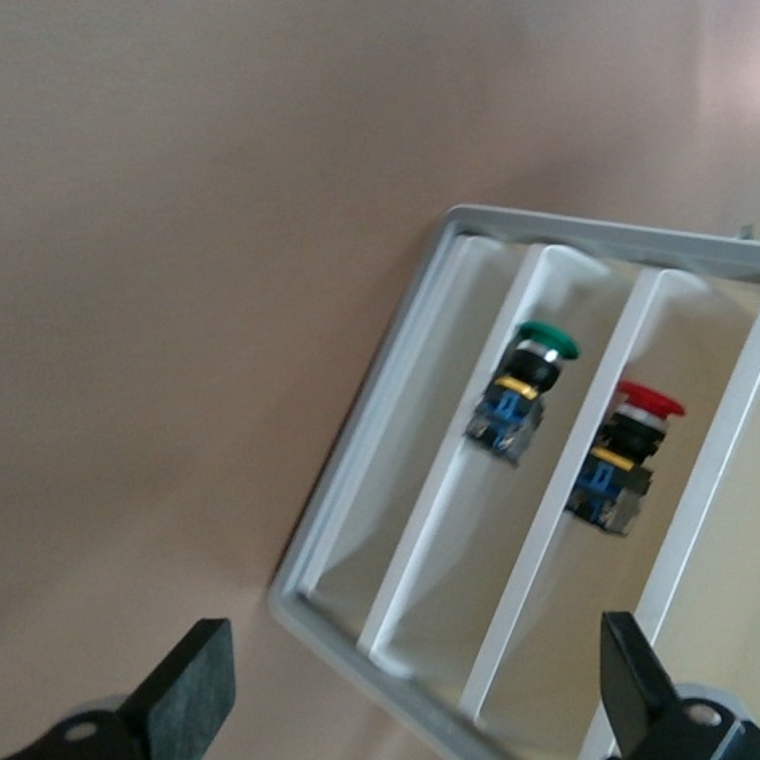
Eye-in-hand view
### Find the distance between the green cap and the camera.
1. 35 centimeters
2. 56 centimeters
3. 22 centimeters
1

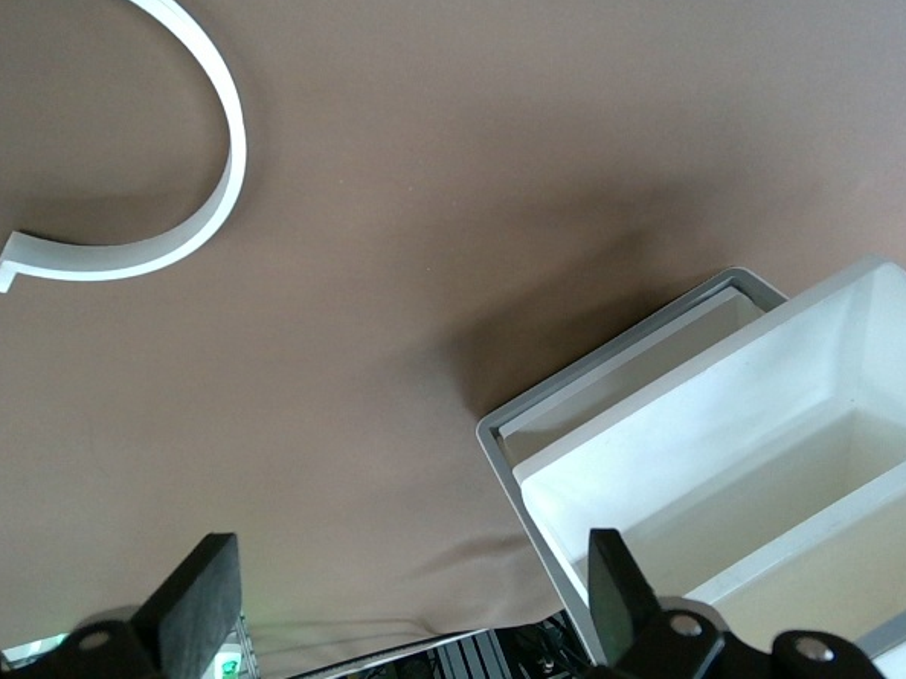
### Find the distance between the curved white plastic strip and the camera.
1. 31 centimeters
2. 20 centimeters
1

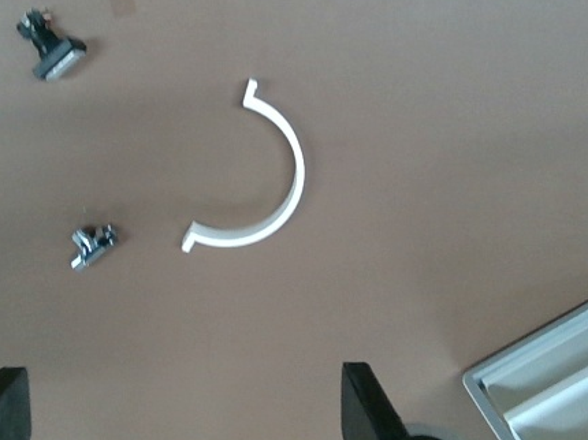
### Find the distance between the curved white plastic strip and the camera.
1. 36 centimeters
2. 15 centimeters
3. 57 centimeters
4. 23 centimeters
3

